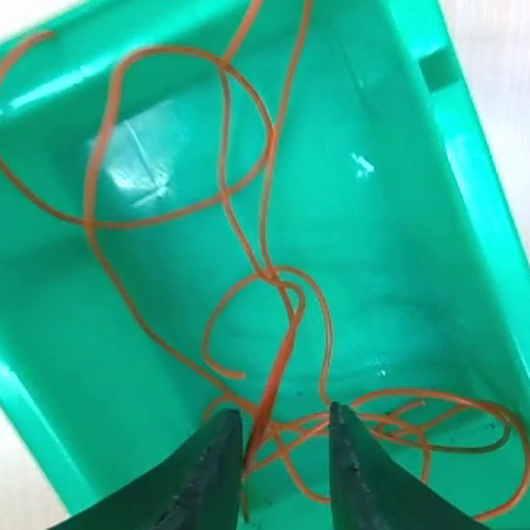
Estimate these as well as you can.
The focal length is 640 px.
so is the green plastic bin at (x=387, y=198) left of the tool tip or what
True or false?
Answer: False
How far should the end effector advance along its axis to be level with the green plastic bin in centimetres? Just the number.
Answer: 8.8
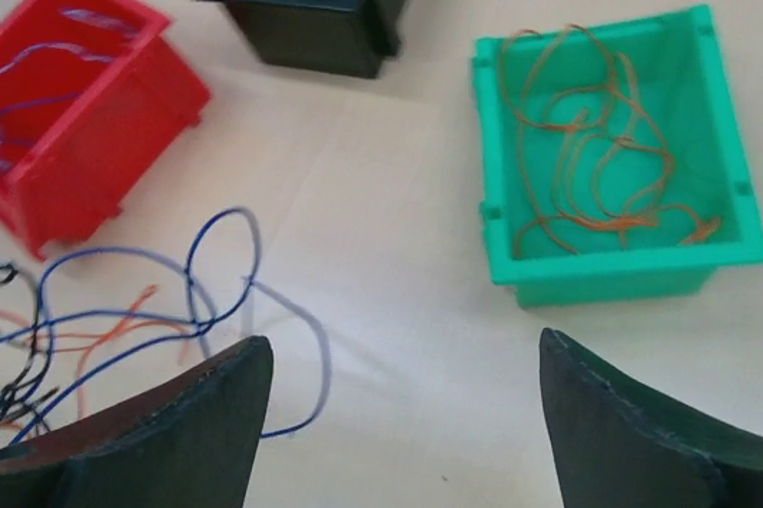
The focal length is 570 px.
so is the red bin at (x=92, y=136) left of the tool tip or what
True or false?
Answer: True
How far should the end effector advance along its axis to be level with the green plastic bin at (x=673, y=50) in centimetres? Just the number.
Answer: 21.9
